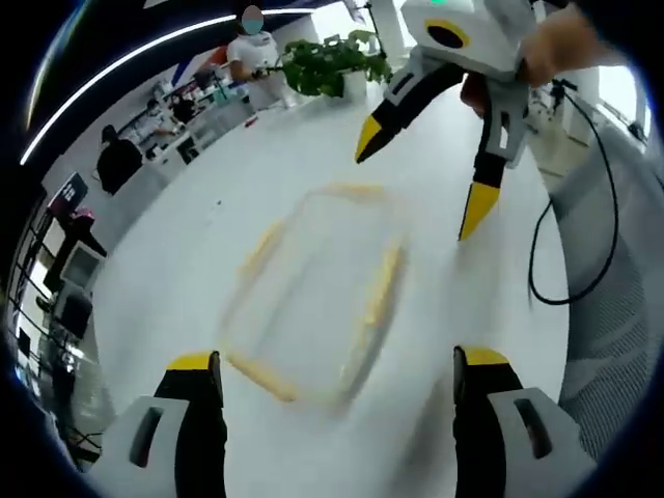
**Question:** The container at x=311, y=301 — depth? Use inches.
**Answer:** 8.7 in

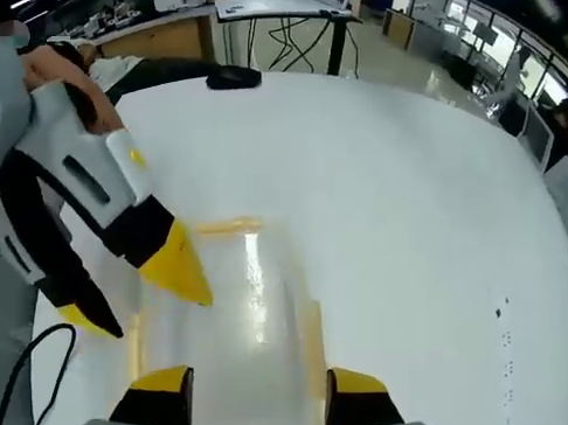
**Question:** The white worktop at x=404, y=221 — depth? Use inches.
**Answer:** 10.6 in

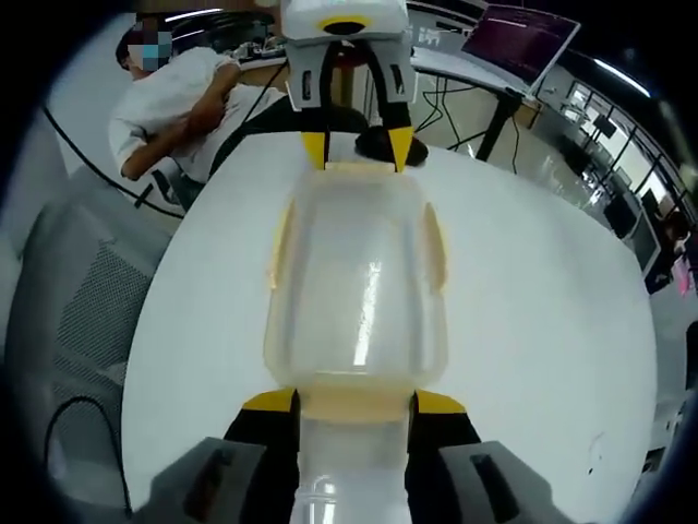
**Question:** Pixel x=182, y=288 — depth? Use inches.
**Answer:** 7.3 in

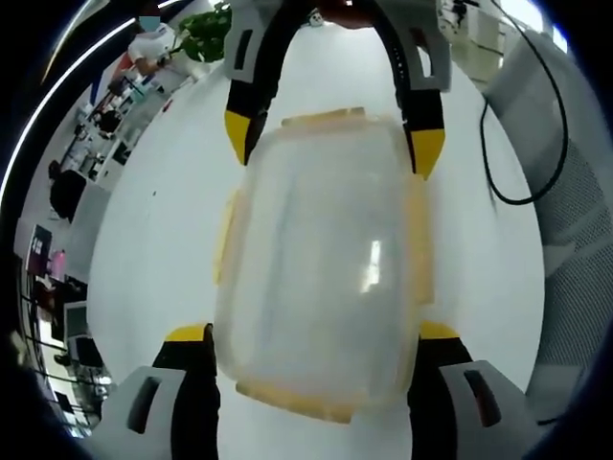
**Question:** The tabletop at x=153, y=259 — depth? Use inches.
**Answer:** 9.8 in

